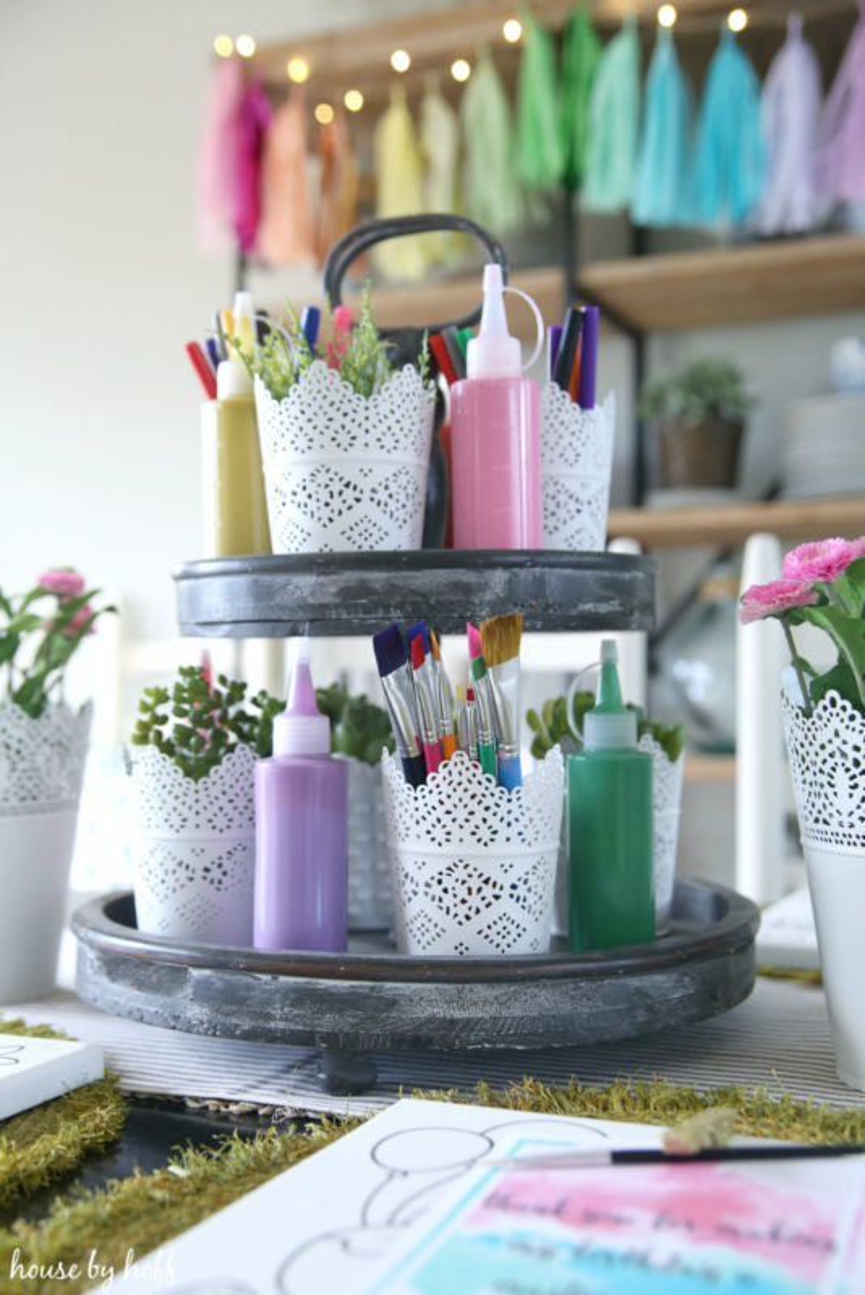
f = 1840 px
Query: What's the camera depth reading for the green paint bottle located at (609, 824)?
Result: 1.011 m.
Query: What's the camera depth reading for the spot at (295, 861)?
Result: 0.988 m.
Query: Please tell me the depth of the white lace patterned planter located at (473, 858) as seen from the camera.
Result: 0.967 m.
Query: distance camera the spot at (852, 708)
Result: 0.947 m.
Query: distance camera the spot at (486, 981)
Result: 0.935 m.
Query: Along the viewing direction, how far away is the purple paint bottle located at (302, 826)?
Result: 0.989 m.
